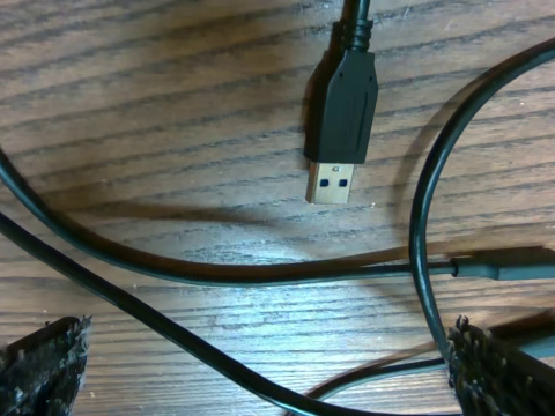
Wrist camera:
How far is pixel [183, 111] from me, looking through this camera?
4.1 inches
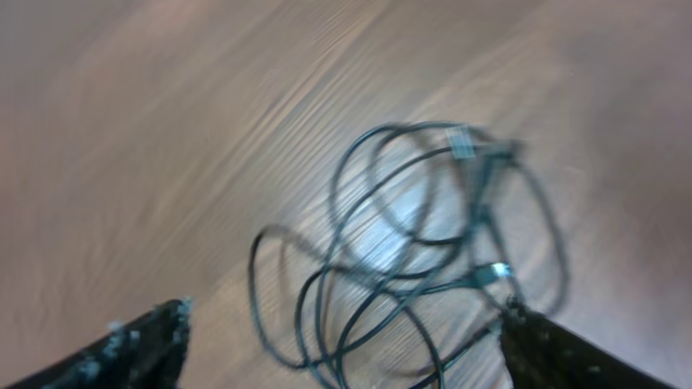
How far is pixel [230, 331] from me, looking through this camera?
12.9 inches
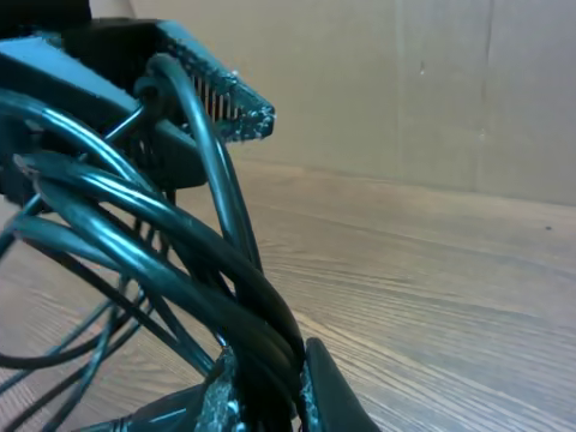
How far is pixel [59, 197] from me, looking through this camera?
3.0 inches
